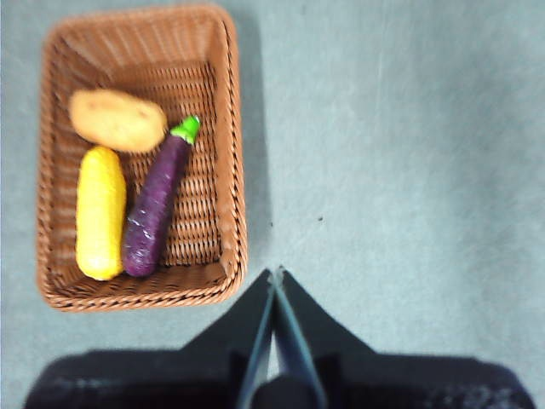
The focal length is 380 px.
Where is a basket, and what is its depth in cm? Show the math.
Location: (228, 170)
Endpoints: (39, 162), (241, 153)
Size in the image = √((241 − 39)² + (162 − 153)²) = 202 px
True size ≈ 19.1 cm
Depth = focal length × true size ÷ size in the image = 380 × 19.1 ÷ 202 = 35.9 cm
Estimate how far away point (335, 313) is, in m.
0.395
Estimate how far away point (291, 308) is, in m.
0.098
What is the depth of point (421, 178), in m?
0.408
